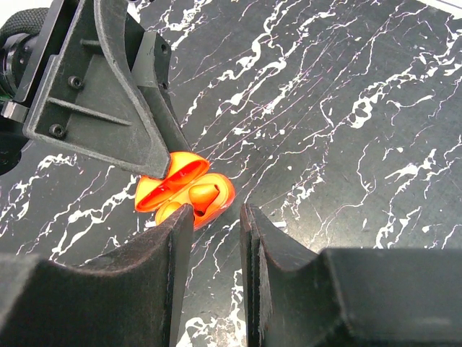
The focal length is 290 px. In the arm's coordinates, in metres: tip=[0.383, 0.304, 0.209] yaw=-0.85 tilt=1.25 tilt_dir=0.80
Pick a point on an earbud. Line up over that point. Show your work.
Earbud: pixel (203, 194)
Spot straight below the gripper: (218, 209)
Error right in the image ≈ -0.007 m
Error up in the image ≈ 0.007 m
Image right, in the arm's axes = (cos(yaw), sin(yaw)) = (cos(-0.85), sin(-0.85)) = (0.660, -0.751)
Image up, in the arm's axes = (-sin(yaw), cos(yaw)) = (0.751, 0.660)
Move = error right · image right + error up · image up = -0.007 · (0.660, -0.751) + 0.007 · (0.751, 0.660) = (0.001, 0.010) m
New position = tip + move = (0.383, 0.304) + (0.001, 0.010) = (0.384, 0.314) m
Distance to move = √(0.001² + 0.010²) = 0.010 m
Lined up already (within 0.02 m)? 0.010 < 0.02, so yes
